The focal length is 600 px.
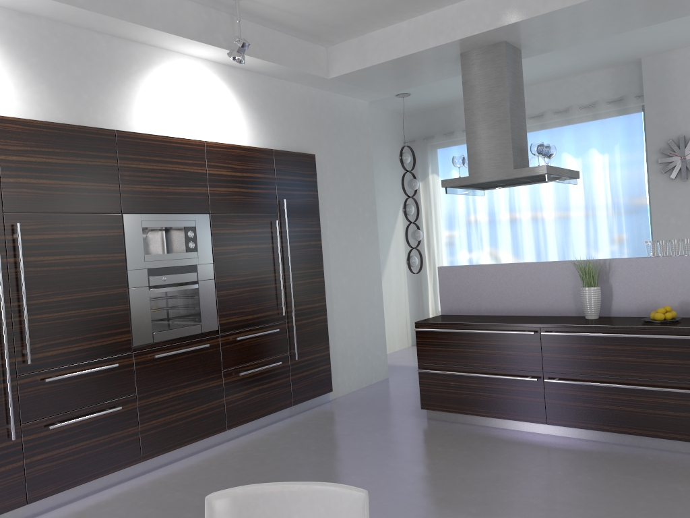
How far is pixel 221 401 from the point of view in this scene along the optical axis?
491cm

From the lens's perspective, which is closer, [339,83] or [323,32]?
[323,32]

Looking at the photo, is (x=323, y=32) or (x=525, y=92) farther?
(x=525, y=92)

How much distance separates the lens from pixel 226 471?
428 cm

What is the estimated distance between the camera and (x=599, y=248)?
7503mm

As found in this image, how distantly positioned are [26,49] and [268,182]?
2.20 meters

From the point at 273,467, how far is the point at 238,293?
1.51 meters

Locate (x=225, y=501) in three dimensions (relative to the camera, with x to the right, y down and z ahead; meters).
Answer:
(-0.37, 0.75, 1.84)

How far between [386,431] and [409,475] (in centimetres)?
99

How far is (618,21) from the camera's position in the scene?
15.9ft

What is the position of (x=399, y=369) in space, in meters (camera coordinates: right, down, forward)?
(0.68, 1.36, 7.38)

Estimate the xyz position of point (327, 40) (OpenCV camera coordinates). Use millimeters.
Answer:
(-168, -2058, 5625)

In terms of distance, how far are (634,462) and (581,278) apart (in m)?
1.37

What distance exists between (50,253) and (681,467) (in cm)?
425

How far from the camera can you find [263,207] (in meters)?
5.39

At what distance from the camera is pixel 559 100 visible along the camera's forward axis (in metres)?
7.73

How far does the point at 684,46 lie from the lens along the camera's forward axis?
262 inches

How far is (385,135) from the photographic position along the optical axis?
872cm

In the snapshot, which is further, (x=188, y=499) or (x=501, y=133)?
(x=501, y=133)

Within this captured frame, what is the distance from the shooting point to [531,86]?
7947 millimetres

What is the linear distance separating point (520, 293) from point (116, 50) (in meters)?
3.71

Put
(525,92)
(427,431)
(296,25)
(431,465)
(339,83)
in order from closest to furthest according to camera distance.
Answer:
(431,465) < (427,431) < (296,25) < (339,83) < (525,92)

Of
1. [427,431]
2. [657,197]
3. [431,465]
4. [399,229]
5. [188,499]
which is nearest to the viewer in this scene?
[188,499]
